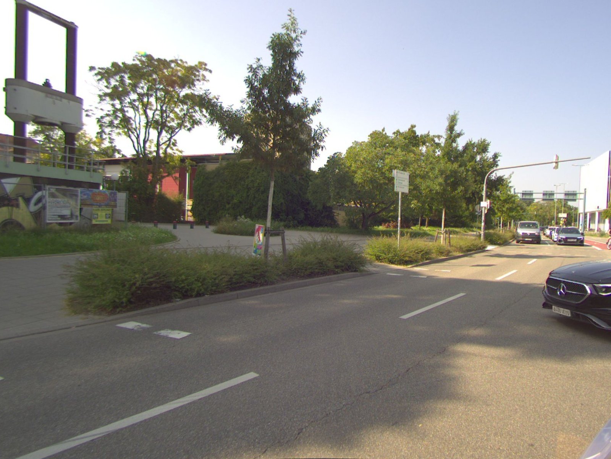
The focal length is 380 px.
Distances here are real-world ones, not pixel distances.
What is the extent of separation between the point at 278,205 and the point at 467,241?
55.8 ft

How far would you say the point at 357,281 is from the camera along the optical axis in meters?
9.38

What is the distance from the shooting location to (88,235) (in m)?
13.9

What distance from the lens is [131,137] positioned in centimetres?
3927

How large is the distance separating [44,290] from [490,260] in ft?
49.1

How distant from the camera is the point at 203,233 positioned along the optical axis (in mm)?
22083

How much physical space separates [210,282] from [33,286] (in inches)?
134

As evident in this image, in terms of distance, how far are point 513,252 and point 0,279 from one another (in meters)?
21.3

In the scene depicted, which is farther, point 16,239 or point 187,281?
point 16,239

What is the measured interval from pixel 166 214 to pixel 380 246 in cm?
3324

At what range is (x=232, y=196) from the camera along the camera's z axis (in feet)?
115

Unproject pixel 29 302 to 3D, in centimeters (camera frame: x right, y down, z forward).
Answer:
(-441, 113, 629)

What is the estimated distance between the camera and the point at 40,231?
13.2 meters

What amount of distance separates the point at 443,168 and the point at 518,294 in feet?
35.6

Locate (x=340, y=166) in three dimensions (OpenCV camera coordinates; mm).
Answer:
(2497, -4293, 26888)

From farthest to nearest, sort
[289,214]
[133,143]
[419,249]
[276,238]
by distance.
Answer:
[133,143]
[289,214]
[276,238]
[419,249]

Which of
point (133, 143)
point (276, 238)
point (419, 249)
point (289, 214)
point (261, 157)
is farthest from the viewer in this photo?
point (133, 143)

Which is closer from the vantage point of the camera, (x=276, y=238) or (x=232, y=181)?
(x=276, y=238)

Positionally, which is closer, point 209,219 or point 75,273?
point 75,273

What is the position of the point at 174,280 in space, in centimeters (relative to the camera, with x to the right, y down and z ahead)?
(-229, 87, 677)

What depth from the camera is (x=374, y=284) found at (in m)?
9.13

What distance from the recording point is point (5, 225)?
1280cm

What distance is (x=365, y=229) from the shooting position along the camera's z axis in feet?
102
